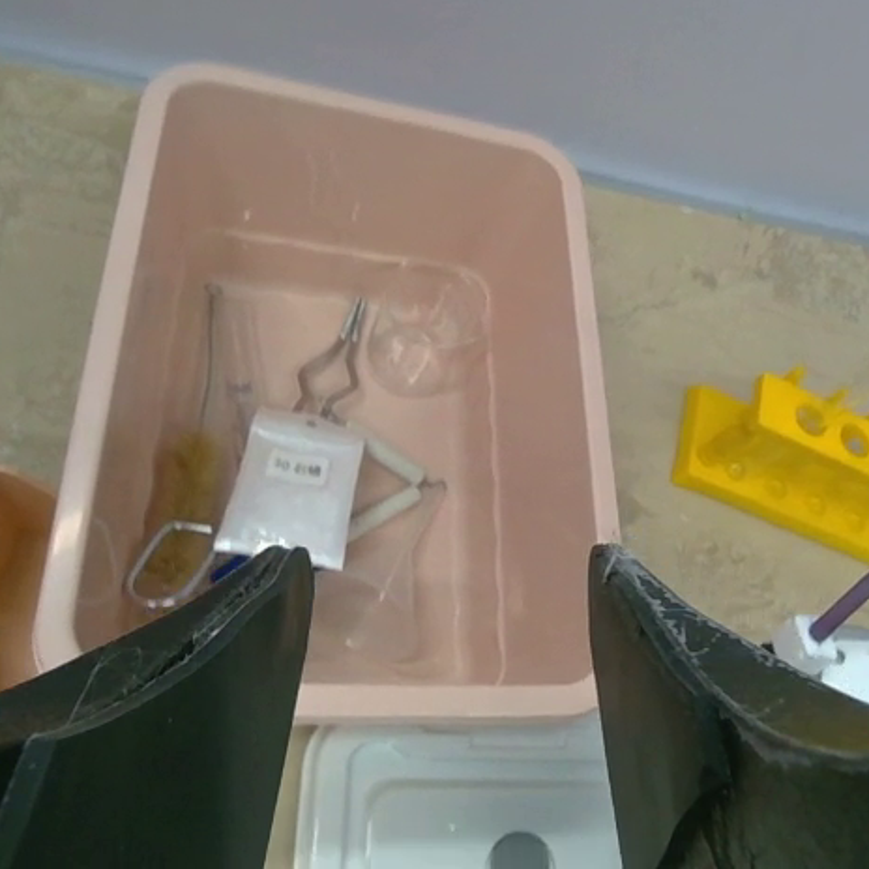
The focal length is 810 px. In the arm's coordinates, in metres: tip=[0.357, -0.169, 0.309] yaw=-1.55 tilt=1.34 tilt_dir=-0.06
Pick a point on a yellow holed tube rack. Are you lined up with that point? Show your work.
Yellow holed tube rack: at (795, 457)
Going straight down, the gripper lands at: (325, 698)
Offset right in the image ≈ 0.278 m
Offset up in the image ≈ 0.167 m
Image right, in the arm's axes = (cos(yaw), sin(yaw)) = (cos(-1.55), sin(-1.55)) = (0.021, -1.000)
Image up, in the arm's axes = (-sin(yaw), cos(yaw)) = (1.000, 0.021)
Move = offset right × image right + offset up × image up = 0.278 × (0.021, -1.000) + 0.167 × (1.000, 0.021) = (0.173, -0.274) m
Target = tip + move = (0.357, -0.169) + (0.173, -0.274) = (0.530, -0.443) m
Distance to move = √(0.173² + (-0.274)²) = 0.324 m
Lined up (within 0.02 m)? 0.324 ≥ 0.02, so no
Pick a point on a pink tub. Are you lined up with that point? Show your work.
Pink tub: at (304, 186)
Going straight down, the gripper lands at: (325, 698)
Offset right in the image ≈ -0.031 m
Offset up in the image ≈ 0.275 m
Image right, in the arm's axes = (cos(yaw), sin(yaw)) = (cos(-1.55), sin(-1.55)) = (0.021, -1.000)
Image up, in the arm's axes = (-sin(yaw), cos(yaw)) = (1.000, 0.021)
Move = offset right × image right + offset up × image up = -0.031 × (0.021, -1.000) + 0.275 × (1.000, 0.021) = (0.274, 0.037) m
Target = tip + move = (0.357, -0.169) + (0.274, 0.037) = (0.631, -0.132) m
Distance to move = √(0.274² + 0.037²) = 0.276 m
Lined up (within 0.02 m)? 0.276 ≥ 0.02, so no
